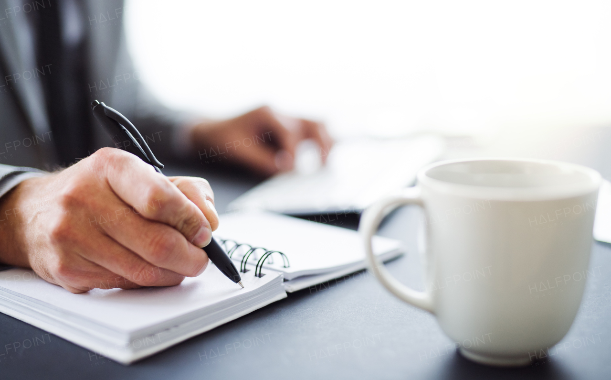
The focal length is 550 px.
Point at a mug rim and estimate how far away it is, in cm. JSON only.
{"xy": [511, 191], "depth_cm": 24.5}
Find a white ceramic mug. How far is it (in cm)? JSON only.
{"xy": [498, 252], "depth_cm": 24.9}
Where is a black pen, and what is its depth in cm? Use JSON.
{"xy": [146, 155], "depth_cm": 34.6}
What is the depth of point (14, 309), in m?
0.328
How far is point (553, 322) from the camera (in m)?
0.257
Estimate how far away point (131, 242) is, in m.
0.309
